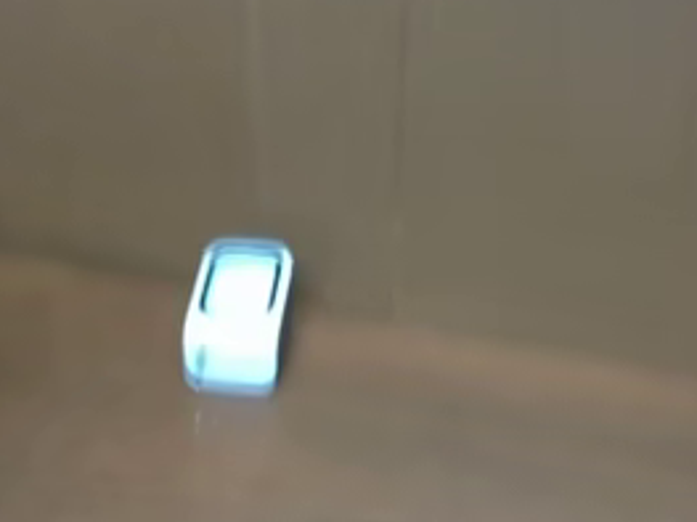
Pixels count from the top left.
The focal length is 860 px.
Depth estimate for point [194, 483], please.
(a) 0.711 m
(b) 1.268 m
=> a
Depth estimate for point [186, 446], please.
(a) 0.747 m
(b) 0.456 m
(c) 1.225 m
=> a
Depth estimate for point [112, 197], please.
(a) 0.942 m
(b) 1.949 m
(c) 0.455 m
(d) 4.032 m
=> a
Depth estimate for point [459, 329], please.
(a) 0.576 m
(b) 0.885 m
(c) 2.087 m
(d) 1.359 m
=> b
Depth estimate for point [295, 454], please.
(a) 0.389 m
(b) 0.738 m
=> b
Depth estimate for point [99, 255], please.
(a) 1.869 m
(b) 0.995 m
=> b
